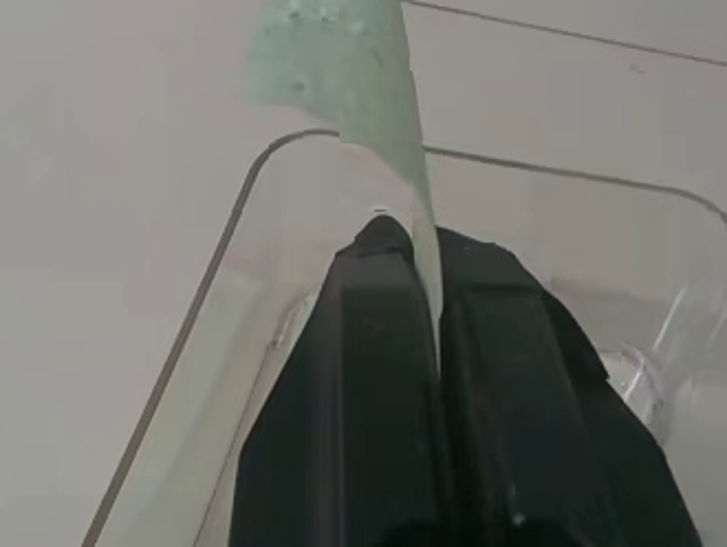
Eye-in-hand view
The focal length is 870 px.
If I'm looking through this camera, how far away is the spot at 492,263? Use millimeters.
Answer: 79
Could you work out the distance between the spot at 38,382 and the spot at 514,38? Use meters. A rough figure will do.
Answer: 0.19
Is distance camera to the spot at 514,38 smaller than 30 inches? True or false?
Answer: True.
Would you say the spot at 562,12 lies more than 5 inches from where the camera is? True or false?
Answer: True.
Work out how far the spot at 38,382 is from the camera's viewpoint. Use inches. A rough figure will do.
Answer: 9
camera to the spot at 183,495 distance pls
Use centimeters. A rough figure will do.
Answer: 21
